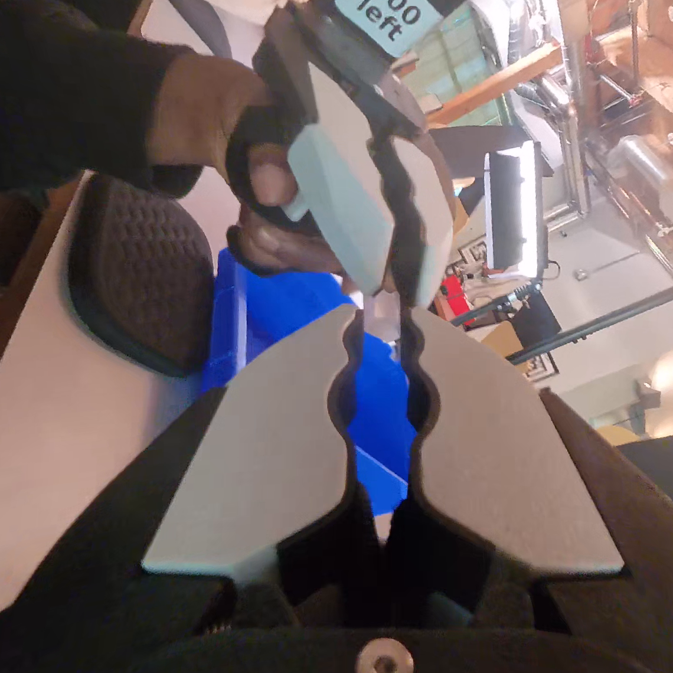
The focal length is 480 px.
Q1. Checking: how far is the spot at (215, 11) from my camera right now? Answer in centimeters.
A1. It's about 92.9 cm away.

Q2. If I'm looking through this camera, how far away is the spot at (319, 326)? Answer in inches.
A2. Roughly 4.6 in.

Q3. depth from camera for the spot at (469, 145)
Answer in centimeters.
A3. 137.2 cm from the camera.

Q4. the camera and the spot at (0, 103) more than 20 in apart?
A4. no

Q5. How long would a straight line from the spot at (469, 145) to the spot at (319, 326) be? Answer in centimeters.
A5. Approximately 143.5 cm.

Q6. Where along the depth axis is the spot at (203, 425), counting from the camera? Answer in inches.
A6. 3.5 in.

